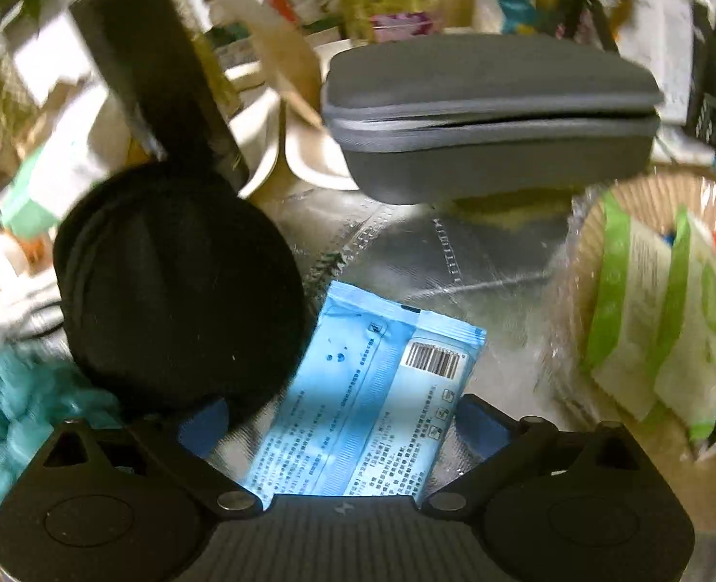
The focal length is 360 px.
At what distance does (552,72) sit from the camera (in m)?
0.143

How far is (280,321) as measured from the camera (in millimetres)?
162

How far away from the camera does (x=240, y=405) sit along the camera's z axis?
5.93 inches

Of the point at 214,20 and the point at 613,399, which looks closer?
the point at 613,399

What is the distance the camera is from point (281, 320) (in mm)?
163

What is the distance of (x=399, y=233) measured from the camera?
0.684ft

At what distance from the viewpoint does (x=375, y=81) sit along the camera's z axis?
0.530 ft

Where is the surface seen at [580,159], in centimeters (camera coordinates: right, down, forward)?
(11.3, -6.8, 15.0)

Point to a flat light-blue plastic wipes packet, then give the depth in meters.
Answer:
(372,405), 0.129 meters

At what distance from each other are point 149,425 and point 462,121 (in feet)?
0.517

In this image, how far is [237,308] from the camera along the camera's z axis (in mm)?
148

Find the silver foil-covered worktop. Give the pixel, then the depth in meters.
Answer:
(468, 266), 0.190 meters

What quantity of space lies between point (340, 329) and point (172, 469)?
0.092 metres

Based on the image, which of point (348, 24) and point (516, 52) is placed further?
point (348, 24)

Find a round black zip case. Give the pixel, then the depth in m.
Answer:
(174, 284), 0.130 m

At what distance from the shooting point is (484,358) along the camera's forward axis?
0.534ft

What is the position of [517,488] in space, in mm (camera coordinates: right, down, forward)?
(30, 36, 55)

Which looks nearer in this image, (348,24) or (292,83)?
(292,83)

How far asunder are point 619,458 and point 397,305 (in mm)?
101

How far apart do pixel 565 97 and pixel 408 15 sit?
0.215 m
